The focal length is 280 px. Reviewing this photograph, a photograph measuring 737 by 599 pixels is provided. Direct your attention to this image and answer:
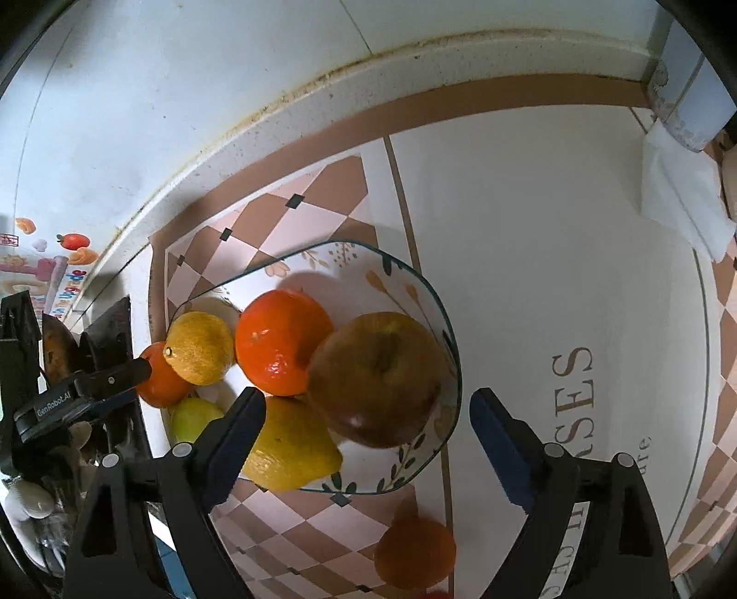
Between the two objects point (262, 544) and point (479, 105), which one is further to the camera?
point (262, 544)

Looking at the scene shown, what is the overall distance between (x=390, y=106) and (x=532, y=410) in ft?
0.797

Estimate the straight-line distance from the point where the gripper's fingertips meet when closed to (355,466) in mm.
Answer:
75

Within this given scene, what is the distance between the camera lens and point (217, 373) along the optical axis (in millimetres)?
191

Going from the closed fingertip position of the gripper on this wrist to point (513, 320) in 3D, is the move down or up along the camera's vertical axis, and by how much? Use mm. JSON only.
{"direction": "up", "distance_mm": 32}

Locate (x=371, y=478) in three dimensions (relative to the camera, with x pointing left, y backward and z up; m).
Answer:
(-0.003, -0.156, -0.103)

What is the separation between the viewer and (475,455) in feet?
0.512

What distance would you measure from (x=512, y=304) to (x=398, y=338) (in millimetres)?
81

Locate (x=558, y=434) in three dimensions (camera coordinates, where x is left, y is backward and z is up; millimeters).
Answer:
(-121, -137, -77)

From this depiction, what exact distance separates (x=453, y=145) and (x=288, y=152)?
142mm

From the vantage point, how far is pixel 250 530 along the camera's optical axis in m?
0.226

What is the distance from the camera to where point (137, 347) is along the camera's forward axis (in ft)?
1.038

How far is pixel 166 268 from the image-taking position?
28.5 cm

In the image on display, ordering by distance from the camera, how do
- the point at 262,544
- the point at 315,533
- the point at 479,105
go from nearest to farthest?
1. the point at 479,105
2. the point at 315,533
3. the point at 262,544

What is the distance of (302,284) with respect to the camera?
18.8cm

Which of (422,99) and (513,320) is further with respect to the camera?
(422,99)

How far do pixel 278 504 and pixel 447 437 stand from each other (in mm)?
183

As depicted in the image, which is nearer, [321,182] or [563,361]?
[563,361]

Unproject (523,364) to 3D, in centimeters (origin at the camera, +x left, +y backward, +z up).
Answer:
(-9.3, -15.0, -3.1)

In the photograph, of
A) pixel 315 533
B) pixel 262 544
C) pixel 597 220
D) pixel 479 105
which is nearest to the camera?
pixel 597 220

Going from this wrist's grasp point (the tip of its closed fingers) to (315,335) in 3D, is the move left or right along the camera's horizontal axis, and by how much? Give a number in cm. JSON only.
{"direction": "left", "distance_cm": 2.8}

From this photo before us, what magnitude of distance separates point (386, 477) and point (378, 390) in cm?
7.8

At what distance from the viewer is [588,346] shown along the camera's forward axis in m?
0.134

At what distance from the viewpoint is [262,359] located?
14.8cm

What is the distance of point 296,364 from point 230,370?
11.4cm

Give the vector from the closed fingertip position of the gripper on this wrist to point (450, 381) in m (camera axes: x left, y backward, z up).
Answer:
(-0.042, -0.010, 0.001)

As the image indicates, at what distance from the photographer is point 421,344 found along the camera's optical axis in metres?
0.126
